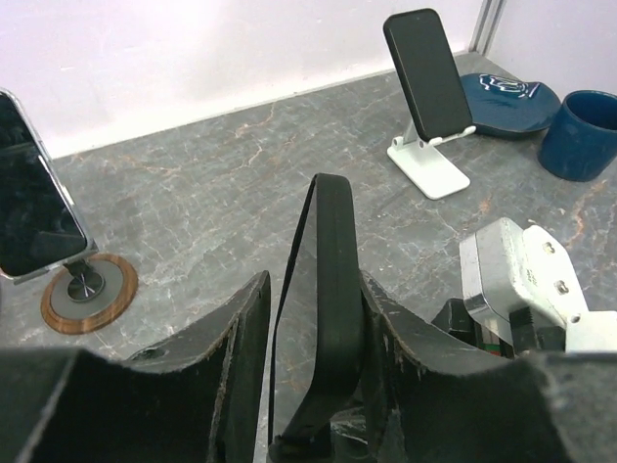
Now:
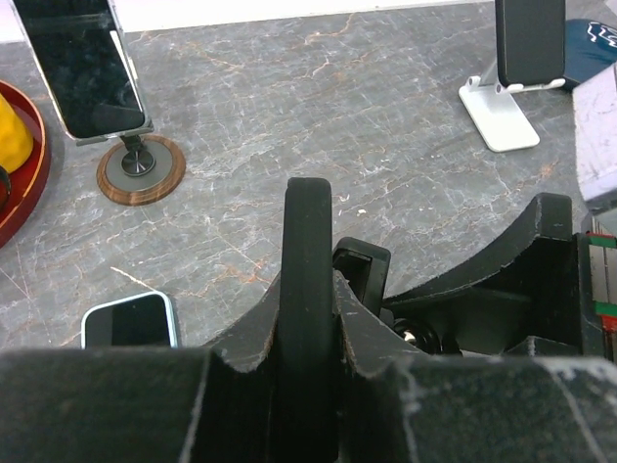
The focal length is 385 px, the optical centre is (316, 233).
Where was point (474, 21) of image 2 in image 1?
[384, 89]
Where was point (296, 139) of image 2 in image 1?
[246, 227]
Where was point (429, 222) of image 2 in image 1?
[392, 280]
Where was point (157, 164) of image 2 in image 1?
[107, 284]
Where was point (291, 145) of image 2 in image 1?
[242, 234]
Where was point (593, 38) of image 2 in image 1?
[486, 87]
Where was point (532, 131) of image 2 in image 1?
[461, 174]
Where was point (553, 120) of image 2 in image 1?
[476, 161]
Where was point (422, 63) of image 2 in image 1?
[348, 133]
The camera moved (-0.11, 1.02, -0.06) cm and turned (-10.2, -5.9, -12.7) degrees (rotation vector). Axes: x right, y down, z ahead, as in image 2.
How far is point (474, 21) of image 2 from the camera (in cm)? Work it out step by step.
Match in image 1: (384, 89)
Lens distortion: small
Without the rotation = (384, 89) rotated by (10.2, 5.9, 12.7) degrees = (475, 25)
Parallax in y = 25 − 21 = 4 px, too small to triangulate
Depth by eye ≈ 58.2 cm
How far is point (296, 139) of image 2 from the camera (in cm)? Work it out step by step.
Match in image 1: (246, 227)
Lens distortion: small
Without the rotation = (246, 227) rotated by (10.2, 5.9, 12.7) degrees = (296, 147)
Parallax in y = 147 − 139 = 8 px, too small to triangulate
Depth by eye ≈ 45.3 cm
